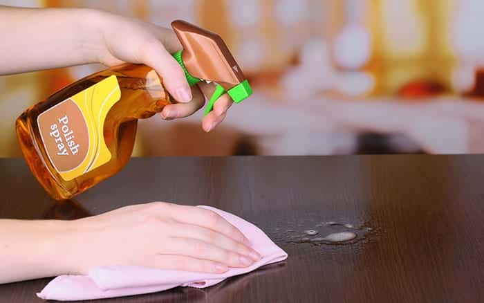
ok so the spray bottle at (113, 113) or the yellow bottle label at (79, 129), which is the big one
=> Comparing the real dimensions of the spray bottle at (113, 113) and the yellow bottle label at (79, 129), the bigger is the spray bottle.
For a 0.2 meters opening, is the yellow bottle label at (79, 129) narrow enough?
=> Yes.
Quick check: the spray bottle at (113, 113) wider than 0.17 meters?
=> No.
In the real world, how long is the spray nozzle at (209, 63)? Round it.
=> The length of the spray nozzle at (209, 63) is about 0.1 meters.
